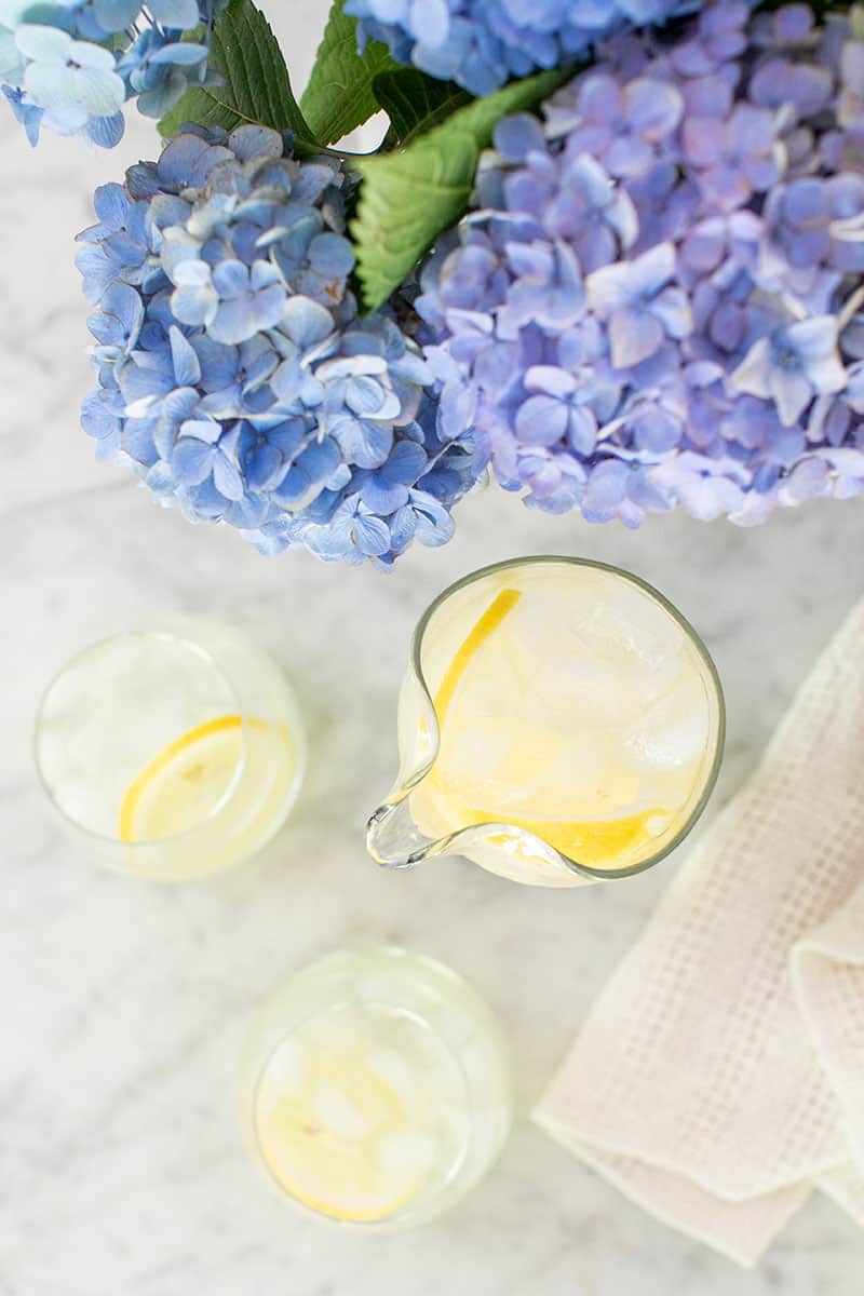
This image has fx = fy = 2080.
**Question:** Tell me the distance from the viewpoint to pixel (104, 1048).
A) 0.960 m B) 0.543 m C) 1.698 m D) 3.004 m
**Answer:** A

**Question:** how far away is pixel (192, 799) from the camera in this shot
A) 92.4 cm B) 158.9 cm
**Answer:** A

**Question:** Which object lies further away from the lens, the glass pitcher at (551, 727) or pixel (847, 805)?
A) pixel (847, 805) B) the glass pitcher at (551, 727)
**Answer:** A

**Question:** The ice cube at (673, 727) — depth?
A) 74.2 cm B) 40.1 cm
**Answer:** A

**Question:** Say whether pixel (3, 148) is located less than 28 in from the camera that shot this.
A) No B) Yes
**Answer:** A

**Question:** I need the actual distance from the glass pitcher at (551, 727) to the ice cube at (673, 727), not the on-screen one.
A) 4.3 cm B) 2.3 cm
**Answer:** A

